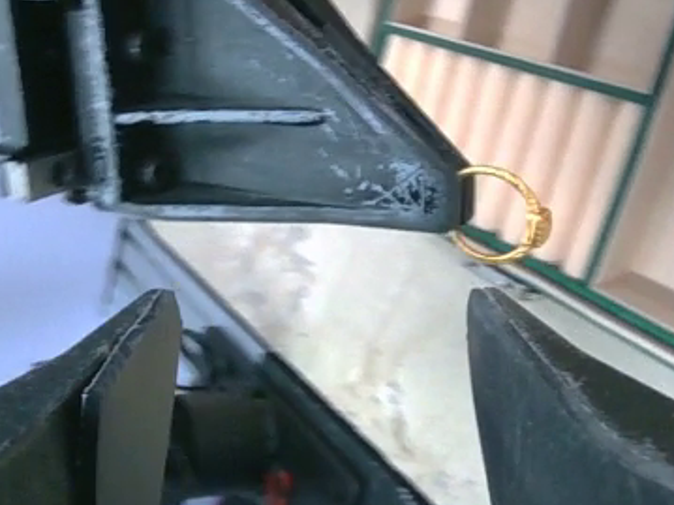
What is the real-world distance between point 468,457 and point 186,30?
0.275m

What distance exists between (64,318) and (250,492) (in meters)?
0.328

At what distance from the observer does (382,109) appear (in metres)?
0.171

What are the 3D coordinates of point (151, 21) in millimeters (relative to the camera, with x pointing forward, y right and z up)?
(185, -43, 53)

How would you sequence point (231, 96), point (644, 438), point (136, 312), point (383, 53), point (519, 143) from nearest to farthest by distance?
point (644, 438) → point (136, 312) → point (231, 96) → point (519, 143) → point (383, 53)

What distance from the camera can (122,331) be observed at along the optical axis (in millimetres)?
120

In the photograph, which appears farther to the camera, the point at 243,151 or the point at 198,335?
the point at 198,335

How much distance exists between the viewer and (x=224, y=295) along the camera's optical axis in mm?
598

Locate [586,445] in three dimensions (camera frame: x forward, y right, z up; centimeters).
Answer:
(8.1, 2.5, -1.9)

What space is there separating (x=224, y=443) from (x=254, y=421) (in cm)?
2.6

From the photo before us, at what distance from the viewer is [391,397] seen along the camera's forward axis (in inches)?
17.41

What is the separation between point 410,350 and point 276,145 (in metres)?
0.263

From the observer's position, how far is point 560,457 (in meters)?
0.091

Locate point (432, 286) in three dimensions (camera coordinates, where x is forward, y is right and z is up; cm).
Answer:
(41.9, 4.9, -1.7)

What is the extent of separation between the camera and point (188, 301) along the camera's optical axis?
0.638 metres

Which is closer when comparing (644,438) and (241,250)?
(644,438)

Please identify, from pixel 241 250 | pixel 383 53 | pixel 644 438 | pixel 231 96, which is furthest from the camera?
pixel 241 250

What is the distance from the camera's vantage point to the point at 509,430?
114 mm

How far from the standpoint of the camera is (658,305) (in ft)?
0.856

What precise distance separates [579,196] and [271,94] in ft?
0.466

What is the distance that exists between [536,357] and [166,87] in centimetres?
11.9

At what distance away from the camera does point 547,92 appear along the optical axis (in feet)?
0.969

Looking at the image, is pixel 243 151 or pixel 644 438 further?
pixel 243 151
